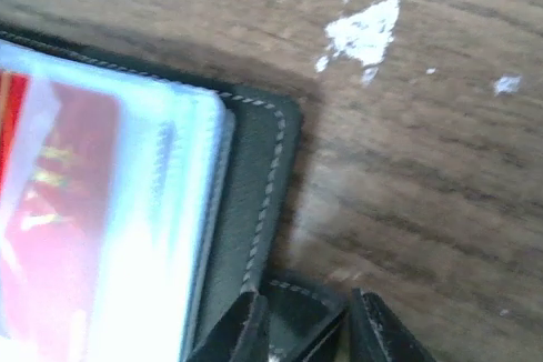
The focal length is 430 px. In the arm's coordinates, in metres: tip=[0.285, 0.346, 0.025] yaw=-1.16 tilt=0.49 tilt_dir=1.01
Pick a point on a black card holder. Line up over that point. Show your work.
Black card holder: pixel (267, 118)
Spot straight below the gripper: (308, 318)
Offset right in the picture ~ -0.008 m
Offset up in the picture ~ 0.044 m
Picture right, in the arm's axes = (cos(yaw), sin(yaw)) = (cos(-1.16), sin(-1.16)) = (0.399, -0.917)
Picture up, in the arm's axes = (-sin(yaw), cos(yaw)) = (0.917, 0.399)
Move = offset right * picture right + offset up * picture up = -0.008 * (0.399, -0.917) + 0.044 * (0.917, 0.399) = (0.037, 0.025) m
New position = tip + move = (0.285, 0.346) + (0.037, 0.025) = (0.322, 0.371) m
Length of the move = sqrt(0.037**2 + 0.025**2) = 0.045 m
Lined up before the move (within 0.02 m)? 0.045 >= 0.02, so no
